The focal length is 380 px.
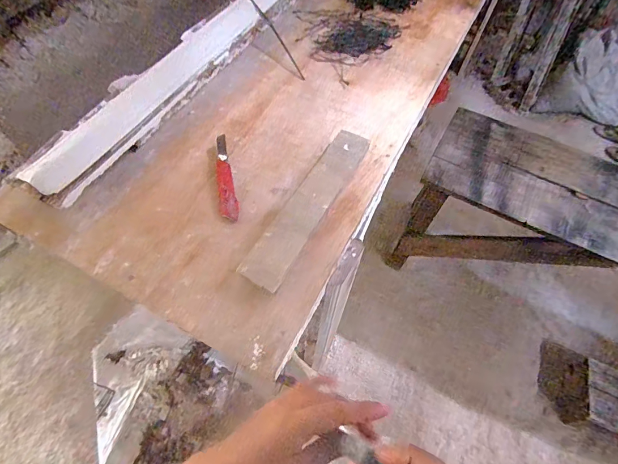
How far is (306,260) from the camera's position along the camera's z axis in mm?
627

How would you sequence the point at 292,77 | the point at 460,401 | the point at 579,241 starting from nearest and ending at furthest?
the point at 292,77, the point at 579,241, the point at 460,401

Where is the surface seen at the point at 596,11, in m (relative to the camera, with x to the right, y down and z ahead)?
(1.472, -1.133, 1.967)

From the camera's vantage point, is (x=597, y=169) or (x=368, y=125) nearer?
(x=368, y=125)

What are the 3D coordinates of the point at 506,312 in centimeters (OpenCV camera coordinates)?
(74.0, 30.2, 143.7)

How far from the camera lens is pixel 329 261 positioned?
0.64 metres

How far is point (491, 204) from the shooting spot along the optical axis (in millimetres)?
1052

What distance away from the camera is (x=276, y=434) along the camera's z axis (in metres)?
0.27

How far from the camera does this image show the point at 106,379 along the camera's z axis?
4.100ft

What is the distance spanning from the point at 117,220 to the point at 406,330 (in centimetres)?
112.5

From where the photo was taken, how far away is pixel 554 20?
1.86m

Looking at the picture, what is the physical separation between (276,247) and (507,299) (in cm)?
118.0

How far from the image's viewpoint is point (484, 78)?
2137 mm

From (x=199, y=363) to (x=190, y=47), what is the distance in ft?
3.18

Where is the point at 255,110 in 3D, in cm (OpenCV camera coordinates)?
(-11.8, -26.7, 83.0)

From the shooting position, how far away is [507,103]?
210.4 cm

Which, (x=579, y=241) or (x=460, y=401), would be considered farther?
(x=460, y=401)

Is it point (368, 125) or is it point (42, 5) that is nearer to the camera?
point (368, 125)

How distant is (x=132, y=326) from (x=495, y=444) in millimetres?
1270

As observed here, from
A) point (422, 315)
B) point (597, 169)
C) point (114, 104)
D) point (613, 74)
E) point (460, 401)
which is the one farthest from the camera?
point (613, 74)

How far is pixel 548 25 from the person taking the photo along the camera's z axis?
1889mm

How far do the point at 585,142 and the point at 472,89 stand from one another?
635 millimetres

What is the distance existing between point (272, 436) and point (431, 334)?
130.0 centimetres
